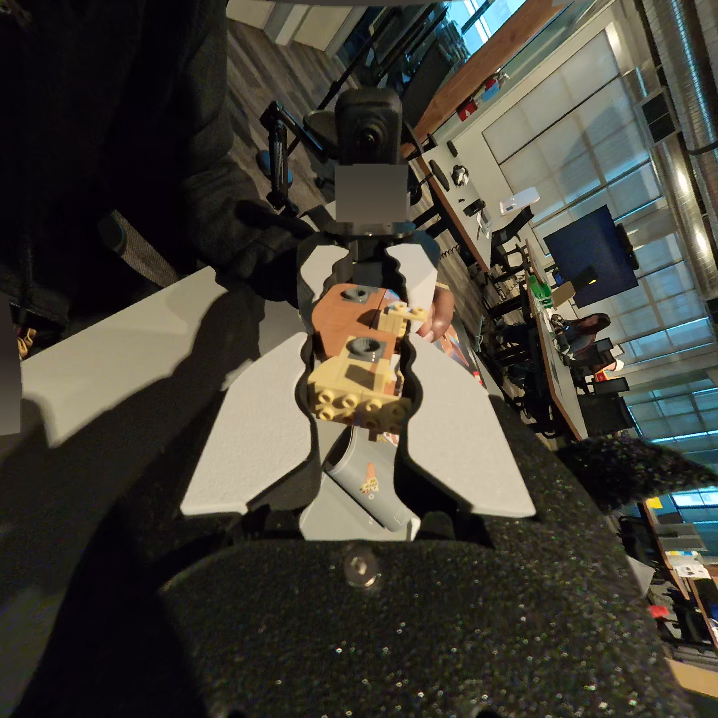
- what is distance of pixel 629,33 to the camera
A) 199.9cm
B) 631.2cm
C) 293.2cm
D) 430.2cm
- D
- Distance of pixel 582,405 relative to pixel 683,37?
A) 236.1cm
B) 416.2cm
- B
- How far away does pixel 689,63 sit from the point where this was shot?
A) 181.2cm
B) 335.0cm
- B
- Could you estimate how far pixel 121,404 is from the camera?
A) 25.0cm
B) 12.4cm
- A
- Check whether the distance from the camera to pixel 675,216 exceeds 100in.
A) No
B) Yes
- B
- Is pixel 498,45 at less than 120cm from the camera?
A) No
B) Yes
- A
